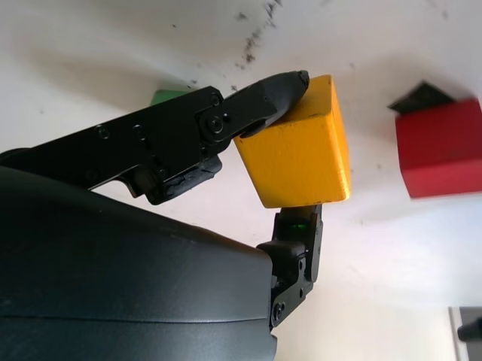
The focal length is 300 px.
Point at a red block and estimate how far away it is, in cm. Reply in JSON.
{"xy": [439, 139], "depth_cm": 18.6}
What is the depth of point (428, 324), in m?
0.86
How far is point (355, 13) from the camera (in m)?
0.15
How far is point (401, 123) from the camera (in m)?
0.21
